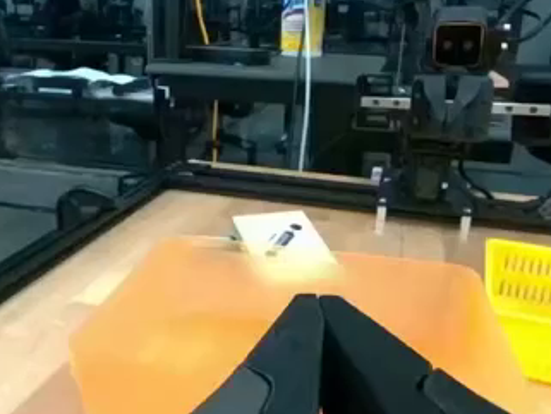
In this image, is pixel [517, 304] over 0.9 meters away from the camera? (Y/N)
N
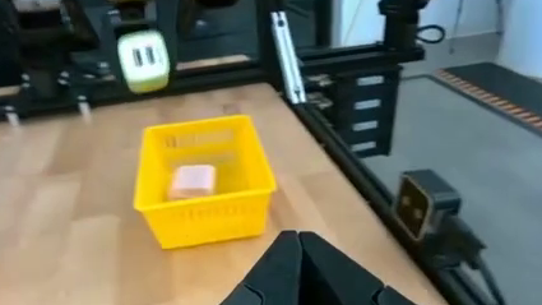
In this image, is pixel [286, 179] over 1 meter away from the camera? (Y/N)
N
